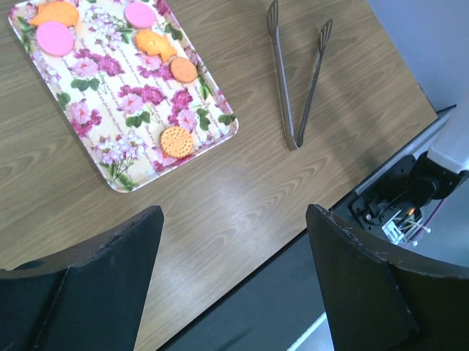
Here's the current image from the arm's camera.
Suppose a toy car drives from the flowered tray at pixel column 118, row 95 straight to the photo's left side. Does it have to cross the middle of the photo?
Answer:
no
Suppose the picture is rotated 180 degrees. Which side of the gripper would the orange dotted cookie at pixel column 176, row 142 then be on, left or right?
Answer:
right
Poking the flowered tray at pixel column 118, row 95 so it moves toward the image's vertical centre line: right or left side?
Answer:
left
